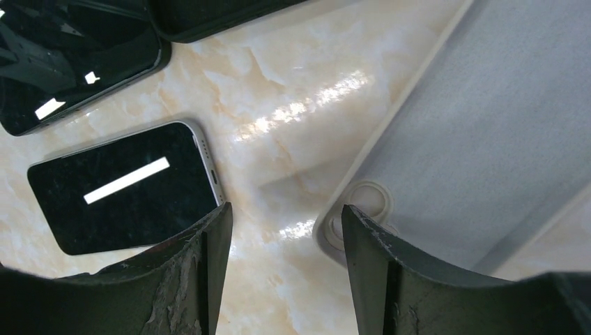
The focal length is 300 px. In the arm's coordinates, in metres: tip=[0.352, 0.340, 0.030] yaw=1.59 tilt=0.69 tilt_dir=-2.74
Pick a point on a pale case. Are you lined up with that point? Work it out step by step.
Pale case: at (488, 125)
Where the gripper would land, going straight down: (294, 203)
Gap right in the image ≈ 0.084 m
Gap up in the image ≈ 0.044 m
Image right, in the arm's axes = (cos(yaw), sin(yaw)) = (cos(1.59), sin(1.59)) = (-0.019, 1.000)
Image up, in the arm's axes = (-sin(yaw), cos(yaw)) = (-1.000, -0.019)
Move = gap right * image right + gap up * image up = 0.084 * (-0.019, 1.000) + 0.044 * (-1.000, -0.019) = (-0.046, 0.083) m
Target = tip + move = (0.352, 0.340) + (-0.046, 0.083) = (0.306, 0.423) m
Length of the move = sqrt((-0.046)^2 + 0.083^2) = 0.095 m
Lined up (within 0.02 m)? 0.095 >= 0.02, so no
